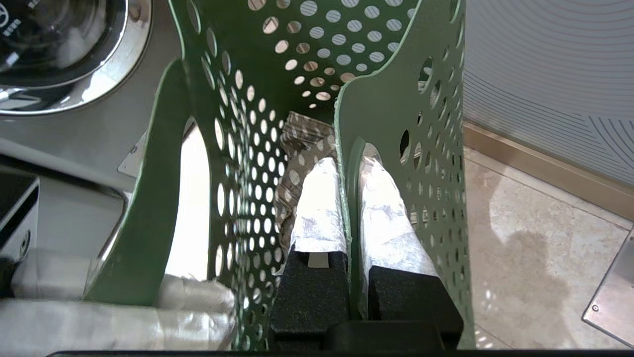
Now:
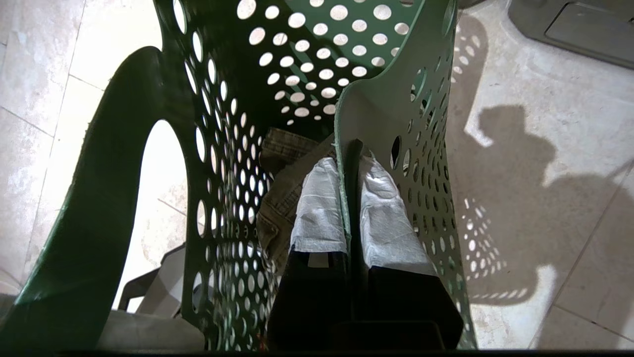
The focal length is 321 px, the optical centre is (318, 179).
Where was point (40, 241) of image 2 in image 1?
hidden
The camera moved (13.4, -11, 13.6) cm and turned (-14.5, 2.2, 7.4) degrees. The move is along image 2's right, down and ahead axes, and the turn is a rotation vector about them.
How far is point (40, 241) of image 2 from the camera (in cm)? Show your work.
In image 1: hidden, so can't triangulate
Depth by eye ≈ 95.2 cm
